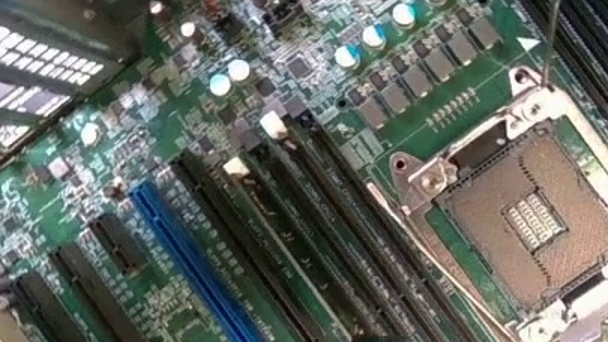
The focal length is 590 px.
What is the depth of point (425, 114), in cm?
22.8
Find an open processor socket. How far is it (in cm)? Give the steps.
Pixel: (541, 218)
Endpoints: (469, 133), (606, 321)
Span in pixels = sqrt((606 - 469)^2 + (321 - 133)^2) = 233 px
Physical span: about 8.6 cm
Depth = focal length * physical span / span in pixels = 590 * 8.6 / 233 = 21.8 cm
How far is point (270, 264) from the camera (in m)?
0.23
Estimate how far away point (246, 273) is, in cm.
22.7
